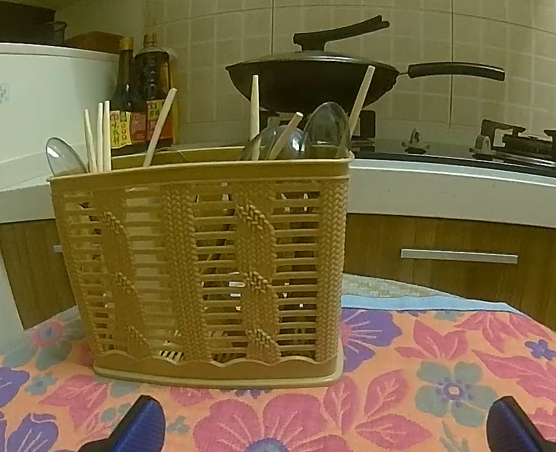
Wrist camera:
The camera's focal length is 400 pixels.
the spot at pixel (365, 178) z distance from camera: 42 cm.
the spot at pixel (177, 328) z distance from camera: 24 cm.
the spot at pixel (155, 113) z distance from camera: 88 cm.
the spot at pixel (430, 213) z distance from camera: 41 cm.
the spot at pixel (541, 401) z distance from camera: 20 cm.
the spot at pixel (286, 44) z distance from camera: 95 cm.
